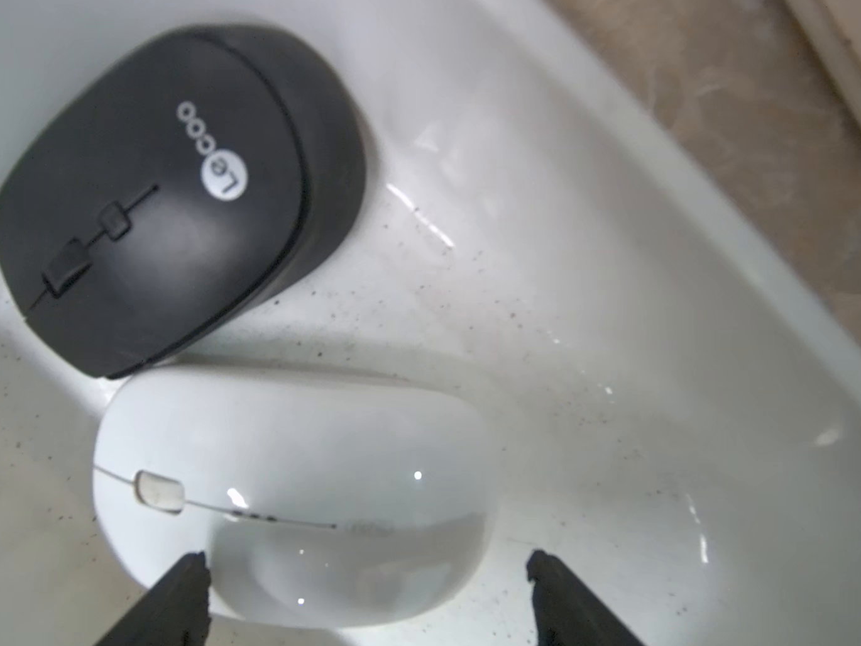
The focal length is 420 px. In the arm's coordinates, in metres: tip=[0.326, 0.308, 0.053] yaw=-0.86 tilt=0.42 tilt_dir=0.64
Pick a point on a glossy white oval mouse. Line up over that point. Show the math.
Glossy white oval mouse: pixel (295, 466)
Spot straight below the gripper: (371, 568)
Gap right in the image ≈ -0.018 m
Gap up in the image ≈ 0.022 m
Image right, in the arm's axes = (cos(yaw), sin(yaw)) = (cos(-0.86), sin(-0.86)) = (0.652, -0.758)
Image up, in the arm's axes = (-sin(yaw), cos(yaw)) = (0.758, 0.652)
Move = gap right × image right + gap up × image up = -0.018 × (0.652, -0.758) + 0.022 × (0.758, 0.652) = (0.005, 0.028) m
Target = tip + move = (0.326, 0.308) + (0.005, 0.028) = (0.331, 0.336) m
Distance to move = √(0.005² + 0.028²) = 0.028 m
Lined up already (within 0.02 m)? 0.028 ≥ 0.02, so no
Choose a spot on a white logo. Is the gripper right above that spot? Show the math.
White logo: pixel (224, 176)
Spot straight below the gripper: (371, 568)
Gap right in the image ≈ -0.033 m
Gap up in the image ≈ 0.085 m
Image right, in the arm's axes = (cos(yaw), sin(yaw)) = (cos(-0.86), sin(-0.86)) = (0.652, -0.758)
Image up, in the arm's axes = (-sin(yaw), cos(yaw)) = (0.758, 0.652)
Move = gap right × image right + gap up × image up = -0.033 × (0.652, -0.758) + 0.085 × (0.758, 0.652) = (0.043, 0.080) m
Target = tip + move = (0.326, 0.308) + (0.043, 0.080) = (0.369, 0.388) m
Distance to move = √(0.043² + 0.080²) = 0.091 m
Lined up (within 0.02 m)? 0.091 ≥ 0.02, so no
